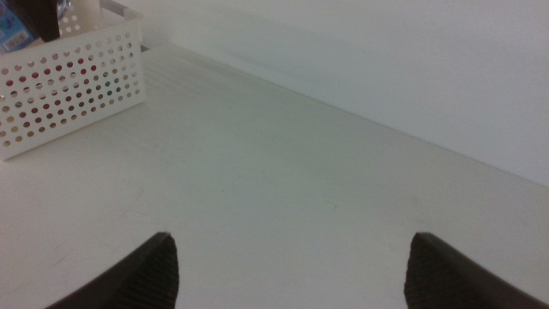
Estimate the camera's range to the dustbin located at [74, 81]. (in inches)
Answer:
I'd say 22.3 in.
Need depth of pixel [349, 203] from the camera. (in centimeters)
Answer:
Around 50.2 cm.
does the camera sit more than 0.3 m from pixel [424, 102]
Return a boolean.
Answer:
true
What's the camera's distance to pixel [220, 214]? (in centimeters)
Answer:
Somewhere near 48.3 cm.
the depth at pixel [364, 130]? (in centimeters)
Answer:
I'd say 63.7 cm.
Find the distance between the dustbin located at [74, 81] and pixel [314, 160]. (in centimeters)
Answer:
Best guess: 36.7 cm.
